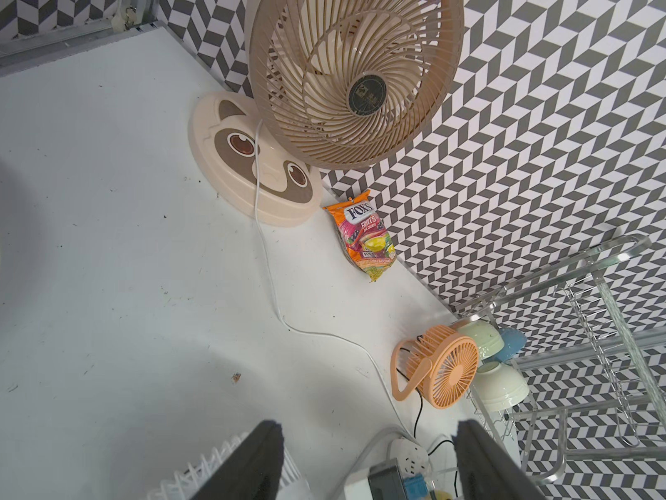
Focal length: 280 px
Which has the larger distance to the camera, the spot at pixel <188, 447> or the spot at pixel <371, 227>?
spot at pixel <371, 227>
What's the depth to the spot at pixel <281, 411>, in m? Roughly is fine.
0.35
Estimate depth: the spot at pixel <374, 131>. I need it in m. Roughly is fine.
0.39
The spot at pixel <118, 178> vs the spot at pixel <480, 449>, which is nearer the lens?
spot at pixel <480, 449>
